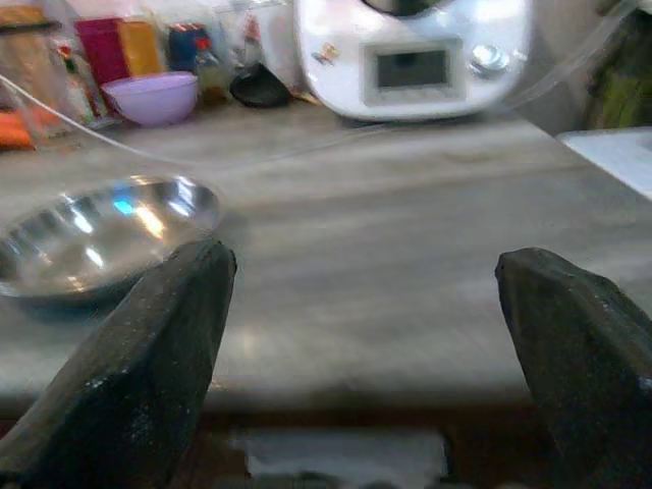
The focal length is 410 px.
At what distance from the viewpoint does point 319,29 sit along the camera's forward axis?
0.55 metres

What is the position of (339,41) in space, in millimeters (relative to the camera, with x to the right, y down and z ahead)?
(20, -258, 540)

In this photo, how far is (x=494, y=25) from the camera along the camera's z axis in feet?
1.70

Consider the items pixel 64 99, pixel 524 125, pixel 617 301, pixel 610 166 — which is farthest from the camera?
pixel 64 99

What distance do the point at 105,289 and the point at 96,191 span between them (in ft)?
0.41

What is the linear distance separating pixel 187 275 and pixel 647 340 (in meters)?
0.07

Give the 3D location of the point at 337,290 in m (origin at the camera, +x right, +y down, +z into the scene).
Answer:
(0.008, 0.032, 0.252)

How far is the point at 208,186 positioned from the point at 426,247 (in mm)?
177

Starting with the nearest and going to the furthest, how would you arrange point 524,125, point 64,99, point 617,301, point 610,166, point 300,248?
point 617,301 → point 300,248 → point 610,166 → point 524,125 → point 64,99

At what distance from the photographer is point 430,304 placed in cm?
23.5

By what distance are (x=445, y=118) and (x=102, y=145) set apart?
1.566ft

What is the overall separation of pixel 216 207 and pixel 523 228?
22.9cm

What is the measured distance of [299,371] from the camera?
0.674ft

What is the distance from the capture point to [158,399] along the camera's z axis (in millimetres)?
64

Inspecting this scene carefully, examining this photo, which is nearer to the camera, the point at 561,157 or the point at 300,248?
the point at 300,248

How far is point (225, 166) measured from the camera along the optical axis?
1.525ft

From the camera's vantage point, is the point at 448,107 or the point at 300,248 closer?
the point at 300,248

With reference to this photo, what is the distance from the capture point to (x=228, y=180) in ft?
1.40

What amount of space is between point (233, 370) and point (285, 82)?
0.62 metres

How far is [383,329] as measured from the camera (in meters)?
0.22

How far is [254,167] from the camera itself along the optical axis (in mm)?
454

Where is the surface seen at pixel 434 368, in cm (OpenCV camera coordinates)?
(5.3, 6.3, 20.0)

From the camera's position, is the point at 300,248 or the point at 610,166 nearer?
the point at 300,248
